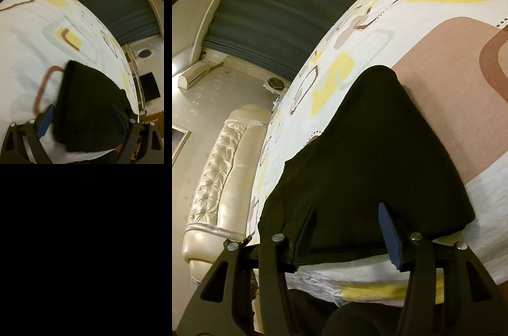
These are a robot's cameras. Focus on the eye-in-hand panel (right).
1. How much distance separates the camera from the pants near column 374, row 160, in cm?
13.8
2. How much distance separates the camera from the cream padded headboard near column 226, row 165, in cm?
121.9
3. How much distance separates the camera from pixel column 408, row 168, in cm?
11.1
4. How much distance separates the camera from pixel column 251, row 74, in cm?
231.3
